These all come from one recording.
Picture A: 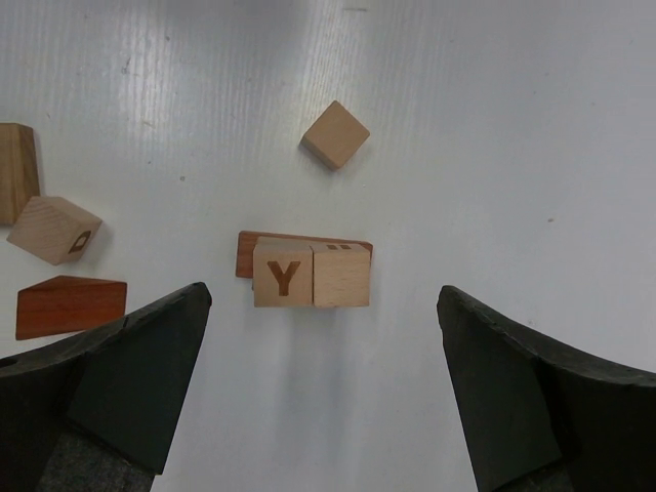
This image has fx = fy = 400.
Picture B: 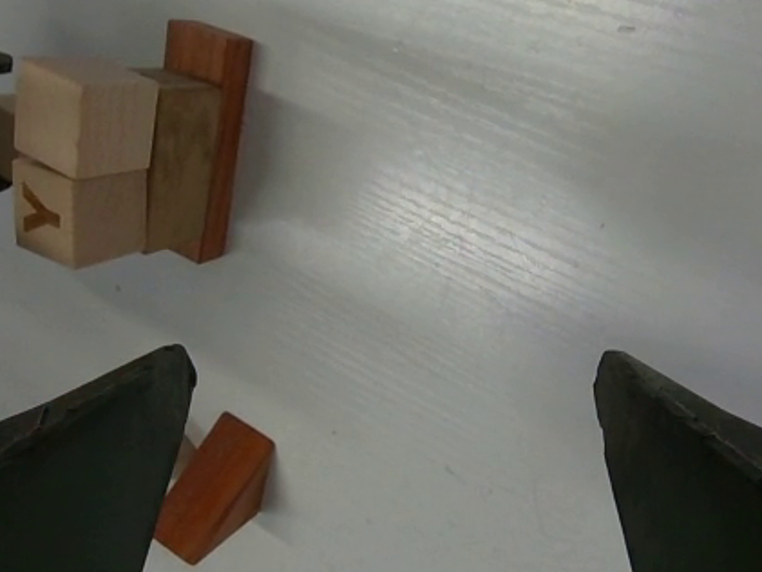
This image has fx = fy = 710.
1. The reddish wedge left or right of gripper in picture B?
left
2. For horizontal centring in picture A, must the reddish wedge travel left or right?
right
